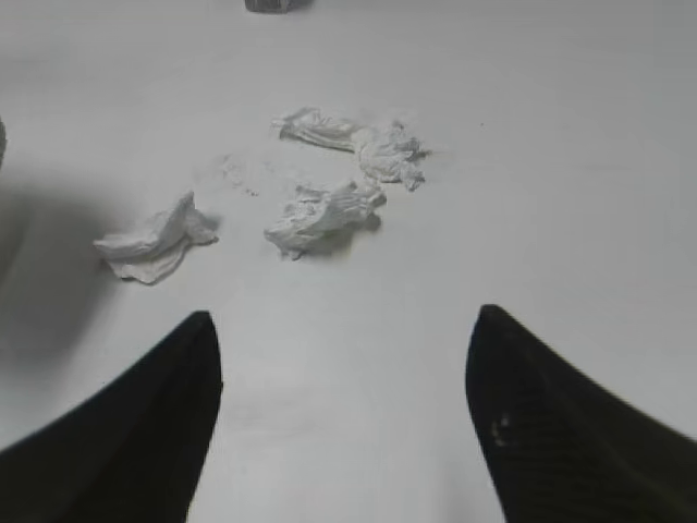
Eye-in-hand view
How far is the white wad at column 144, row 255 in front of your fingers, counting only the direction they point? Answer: 22.4 cm
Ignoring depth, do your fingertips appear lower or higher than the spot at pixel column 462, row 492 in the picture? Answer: Higher
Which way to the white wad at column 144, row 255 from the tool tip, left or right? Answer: Left
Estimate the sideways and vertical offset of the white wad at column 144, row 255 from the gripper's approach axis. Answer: Left: 12.9 cm and down: 8.2 cm
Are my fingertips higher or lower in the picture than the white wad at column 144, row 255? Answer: Lower
